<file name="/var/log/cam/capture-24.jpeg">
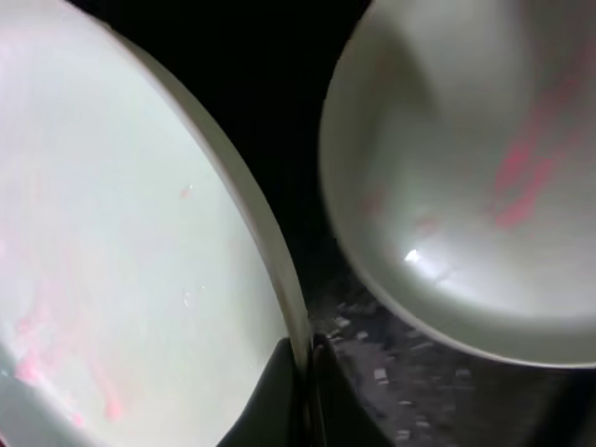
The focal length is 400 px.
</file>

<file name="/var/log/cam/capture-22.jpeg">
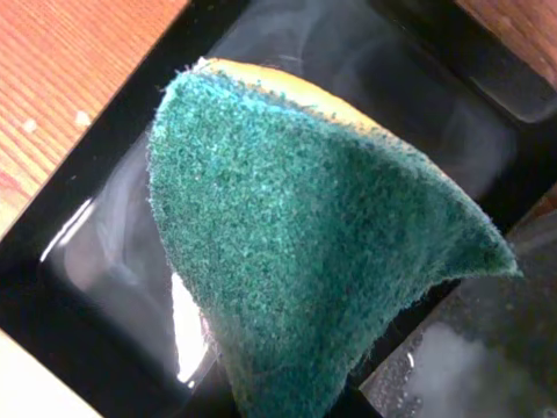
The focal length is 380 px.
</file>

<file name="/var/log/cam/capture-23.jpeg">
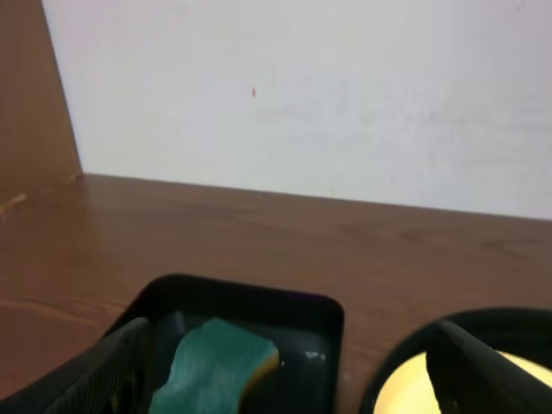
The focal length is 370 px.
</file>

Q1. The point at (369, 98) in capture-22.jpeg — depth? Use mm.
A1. 215 millimetres

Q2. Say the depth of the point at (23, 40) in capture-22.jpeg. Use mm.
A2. 225 millimetres

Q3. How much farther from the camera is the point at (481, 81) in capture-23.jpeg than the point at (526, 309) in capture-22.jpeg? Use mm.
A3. 287 millimetres

